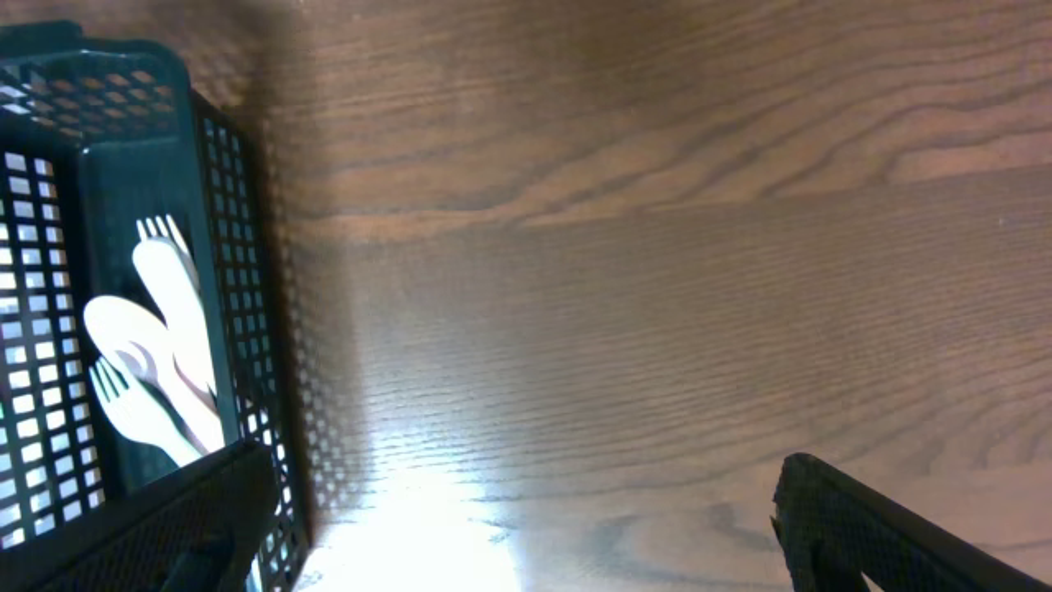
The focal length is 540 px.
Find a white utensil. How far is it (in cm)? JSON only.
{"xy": [137, 413], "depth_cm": 28.5}
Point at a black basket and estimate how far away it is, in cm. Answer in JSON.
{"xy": [122, 153], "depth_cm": 30.5}
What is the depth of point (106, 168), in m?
0.305
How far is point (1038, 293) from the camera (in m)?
0.319
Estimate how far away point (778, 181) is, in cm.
31.5
